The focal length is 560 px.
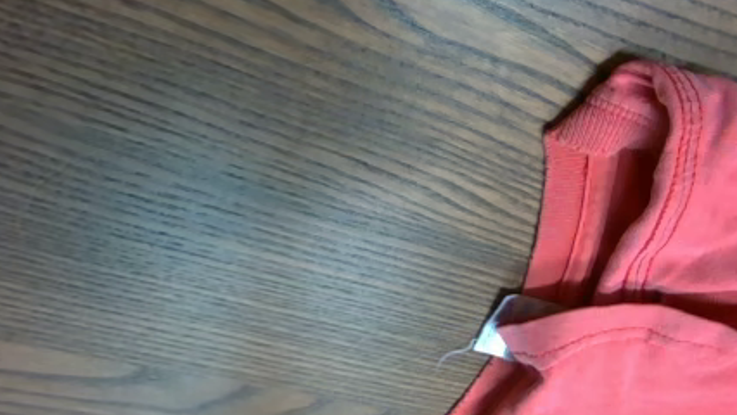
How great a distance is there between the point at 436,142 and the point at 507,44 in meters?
0.04

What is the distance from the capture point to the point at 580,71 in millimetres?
164

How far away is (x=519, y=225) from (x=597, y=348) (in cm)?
6.2

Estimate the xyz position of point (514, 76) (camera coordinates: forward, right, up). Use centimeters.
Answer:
(16.4, 4.3, 3.8)

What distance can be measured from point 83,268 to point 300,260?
0.07 metres

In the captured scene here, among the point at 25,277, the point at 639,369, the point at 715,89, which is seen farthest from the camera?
the point at 639,369

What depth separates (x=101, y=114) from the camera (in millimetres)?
164

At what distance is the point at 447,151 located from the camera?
175mm

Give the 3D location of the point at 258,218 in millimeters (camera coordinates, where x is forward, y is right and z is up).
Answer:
(184, -35, -4)

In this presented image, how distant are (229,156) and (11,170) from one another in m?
0.06

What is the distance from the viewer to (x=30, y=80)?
0.16m

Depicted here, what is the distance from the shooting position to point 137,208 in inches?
7.06

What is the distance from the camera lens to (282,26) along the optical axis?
154 mm

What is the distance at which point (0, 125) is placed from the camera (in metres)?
0.16

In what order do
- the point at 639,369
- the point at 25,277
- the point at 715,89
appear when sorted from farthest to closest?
the point at 639,369 > the point at 25,277 > the point at 715,89

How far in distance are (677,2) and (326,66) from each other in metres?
0.10

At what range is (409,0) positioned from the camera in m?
0.15

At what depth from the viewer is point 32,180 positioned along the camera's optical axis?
6.80 inches

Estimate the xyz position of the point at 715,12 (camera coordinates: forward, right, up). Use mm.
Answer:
(157, 100, 56)

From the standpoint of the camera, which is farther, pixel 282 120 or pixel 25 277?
pixel 25 277

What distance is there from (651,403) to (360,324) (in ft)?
0.43

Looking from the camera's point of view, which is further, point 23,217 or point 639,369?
point 639,369

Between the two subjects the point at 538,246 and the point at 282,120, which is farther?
the point at 538,246
